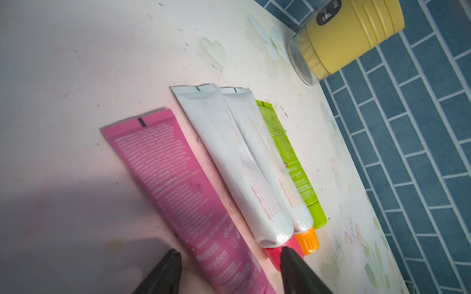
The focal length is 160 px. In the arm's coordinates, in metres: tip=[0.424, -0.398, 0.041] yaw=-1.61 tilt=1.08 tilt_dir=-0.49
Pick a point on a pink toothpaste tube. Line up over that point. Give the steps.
Pink toothpaste tube: pixel (173, 183)
Going straight down, the gripper lands at: (224, 246)
Error right in the picture ≈ -0.033 m
Error up in the picture ≈ 0.034 m
Picture right, in the arm's axes = (cos(yaw), sin(yaw)) = (cos(-1.61), sin(-1.61)) = (-0.039, -0.999)
Picture up, in the arm's axes = (-sin(yaw), cos(yaw)) = (0.999, -0.039)
Move = error right * picture right + error up * picture up = -0.033 * (-0.039, -0.999) + 0.034 * (0.999, -0.039) = (0.035, 0.032) m
Target = tip + move = (0.424, -0.398) + (0.035, 0.032) = (0.459, -0.366) m
Distance to move = sqrt(0.035^2 + 0.032^2) = 0.047 m
Lined up already (within 0.02 m)? 0.047 >= 0.02, so no
